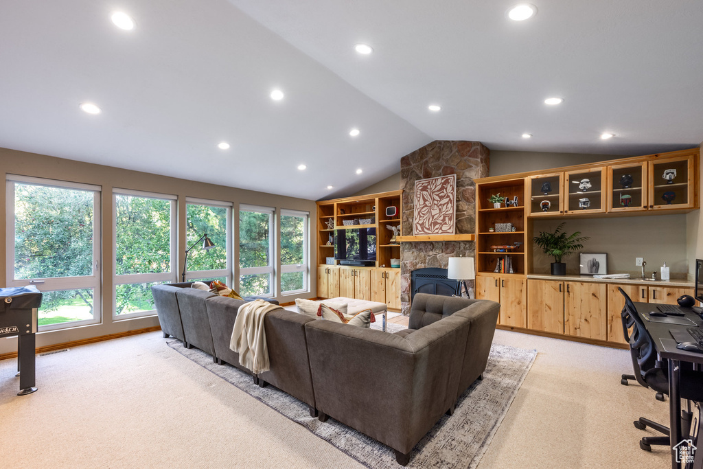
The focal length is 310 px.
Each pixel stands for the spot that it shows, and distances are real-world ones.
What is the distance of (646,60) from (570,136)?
190cm

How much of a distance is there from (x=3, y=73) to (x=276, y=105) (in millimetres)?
2234

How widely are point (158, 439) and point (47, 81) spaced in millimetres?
3074

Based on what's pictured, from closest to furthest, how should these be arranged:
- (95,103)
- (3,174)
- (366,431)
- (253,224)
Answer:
(366,431) → (95,103) → (3,174) → (253,224)

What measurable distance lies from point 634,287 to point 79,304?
7081 millimetres

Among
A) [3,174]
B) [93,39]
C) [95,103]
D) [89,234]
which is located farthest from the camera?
[89,234]

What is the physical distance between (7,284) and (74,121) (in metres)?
2.13

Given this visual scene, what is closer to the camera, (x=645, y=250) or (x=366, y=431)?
(x=366, y=431)

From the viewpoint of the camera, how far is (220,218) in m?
5.80

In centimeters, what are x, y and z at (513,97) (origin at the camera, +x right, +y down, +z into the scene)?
(158, -133, 307)

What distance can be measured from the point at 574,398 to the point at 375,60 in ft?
11.1

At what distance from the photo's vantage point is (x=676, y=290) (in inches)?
140

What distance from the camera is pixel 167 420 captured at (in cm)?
238

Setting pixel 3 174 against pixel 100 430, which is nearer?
pixel 100 430

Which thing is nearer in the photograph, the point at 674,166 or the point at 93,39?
the point at 93,39

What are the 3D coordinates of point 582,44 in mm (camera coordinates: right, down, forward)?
(1520, -1247, 2072)

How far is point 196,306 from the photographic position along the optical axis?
346cm

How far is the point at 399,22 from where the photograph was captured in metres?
2.17

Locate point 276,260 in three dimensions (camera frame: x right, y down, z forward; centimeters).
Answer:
(-158, 55, 661)

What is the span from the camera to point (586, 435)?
216cm

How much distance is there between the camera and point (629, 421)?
2.32 meters

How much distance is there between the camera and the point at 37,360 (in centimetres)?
358

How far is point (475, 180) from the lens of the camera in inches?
199
